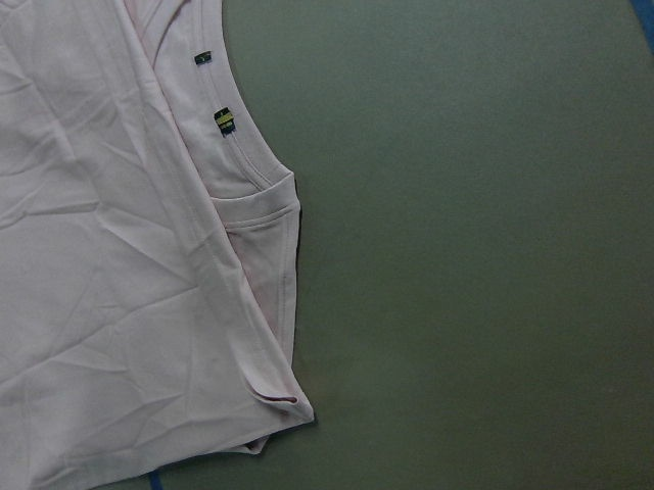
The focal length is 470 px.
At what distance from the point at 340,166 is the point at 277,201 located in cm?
4.8

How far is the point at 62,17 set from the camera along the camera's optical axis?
1.224ft

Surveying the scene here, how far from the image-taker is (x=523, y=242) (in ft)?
0.90

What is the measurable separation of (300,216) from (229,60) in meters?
0.12

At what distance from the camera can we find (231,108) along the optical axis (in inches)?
12.92

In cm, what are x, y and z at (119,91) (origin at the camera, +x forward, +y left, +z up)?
(35.4, 15.7, 11.4)

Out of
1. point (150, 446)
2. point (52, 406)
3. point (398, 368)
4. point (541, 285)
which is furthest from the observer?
point (52, 406)

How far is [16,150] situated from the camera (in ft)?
1.24

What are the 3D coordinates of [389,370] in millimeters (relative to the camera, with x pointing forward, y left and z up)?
(293, -38, -79)

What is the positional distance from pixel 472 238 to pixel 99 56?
1.006ft

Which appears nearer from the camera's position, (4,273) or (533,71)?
(533,71)

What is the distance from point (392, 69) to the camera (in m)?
0.30

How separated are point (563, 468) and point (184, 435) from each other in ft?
0.79

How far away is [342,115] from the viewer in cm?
30.7

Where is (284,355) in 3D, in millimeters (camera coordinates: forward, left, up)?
(312, 29, -74)

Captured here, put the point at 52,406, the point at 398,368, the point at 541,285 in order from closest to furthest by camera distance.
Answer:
the point at 541,285, the point at 398,368, the point at 52,406

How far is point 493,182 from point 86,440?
0.34 meters

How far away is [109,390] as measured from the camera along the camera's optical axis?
1.143 feet

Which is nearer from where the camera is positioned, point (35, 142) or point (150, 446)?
point (150, 446)

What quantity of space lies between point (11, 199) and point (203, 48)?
0.20 metres

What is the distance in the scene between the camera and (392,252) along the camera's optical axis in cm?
29.5

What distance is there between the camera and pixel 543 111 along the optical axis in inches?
10.72

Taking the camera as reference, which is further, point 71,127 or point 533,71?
point 71,127
